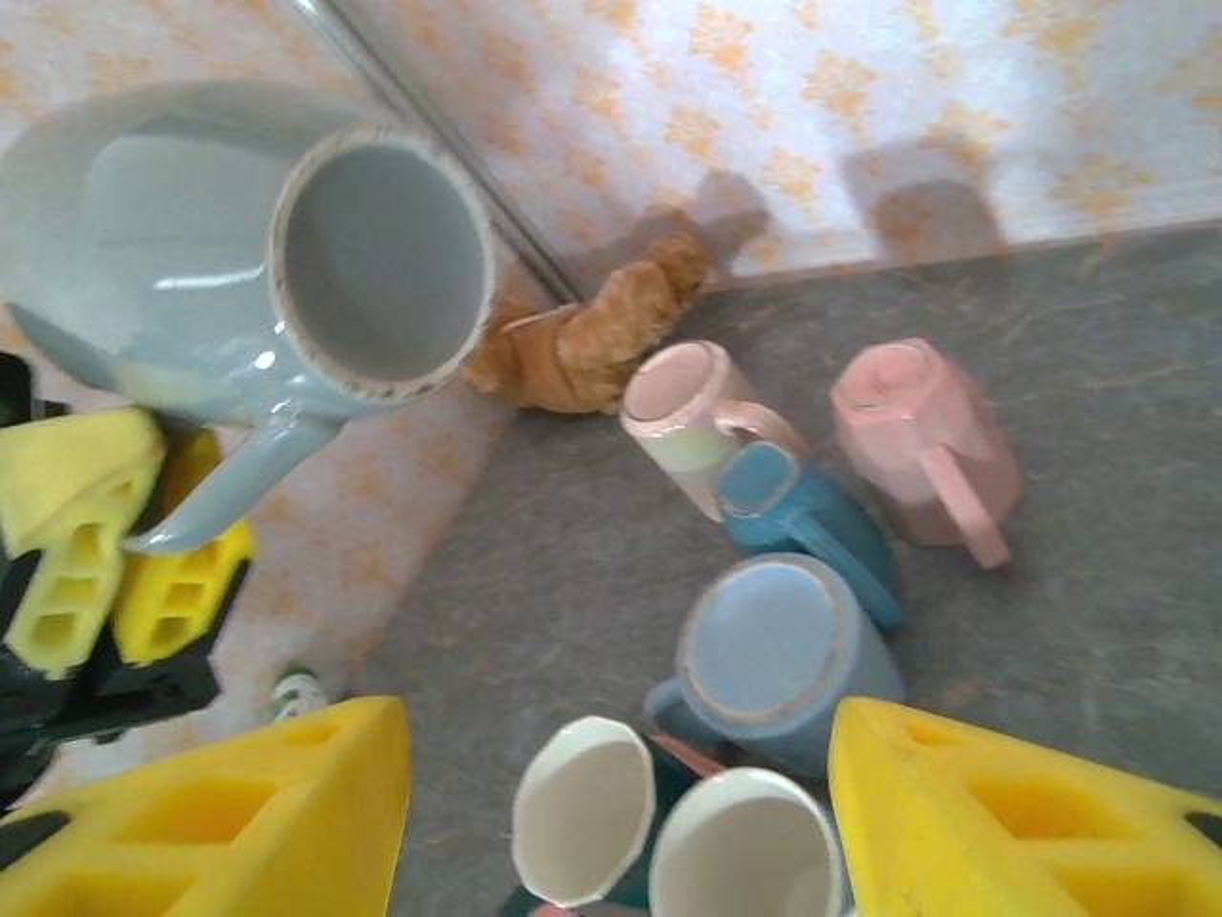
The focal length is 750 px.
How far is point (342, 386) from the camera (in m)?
0.137
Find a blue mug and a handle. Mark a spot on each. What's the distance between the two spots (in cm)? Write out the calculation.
Blue mug: pixel (778, 505), depth ~ 40.7 cm
Handle: pixel (982, 535), depth ~ 38.4 cm
Difference in the image plane ~ 10.2 cm
Depth difference = 40.7 - 38.4 = 2.3 cm
Straight-line distance = sqrt(difference in the image plane**2 + depth difference**2) = sqrt(10.2**2 + 2.3**2) = 10.5 cm
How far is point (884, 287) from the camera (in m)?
0.620
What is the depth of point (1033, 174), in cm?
51.5
